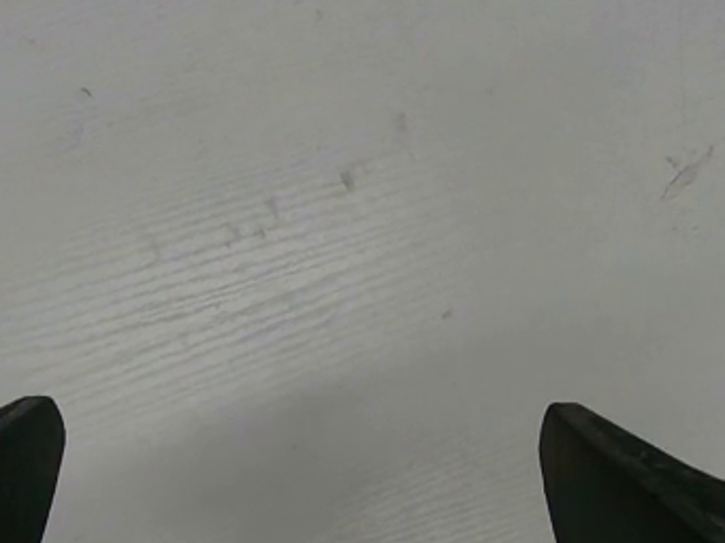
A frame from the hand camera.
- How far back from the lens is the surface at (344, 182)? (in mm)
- Somewhere near 313 mm.
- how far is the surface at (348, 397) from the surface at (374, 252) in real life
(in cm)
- It comes to 5.4 cm.
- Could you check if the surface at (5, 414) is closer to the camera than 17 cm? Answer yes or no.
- Yes.
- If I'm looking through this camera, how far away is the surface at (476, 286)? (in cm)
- Its depth is about 31.4 cm.
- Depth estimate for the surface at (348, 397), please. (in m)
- The depth is 0.306 m.
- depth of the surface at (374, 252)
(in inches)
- I'd estimate 12.3 in.
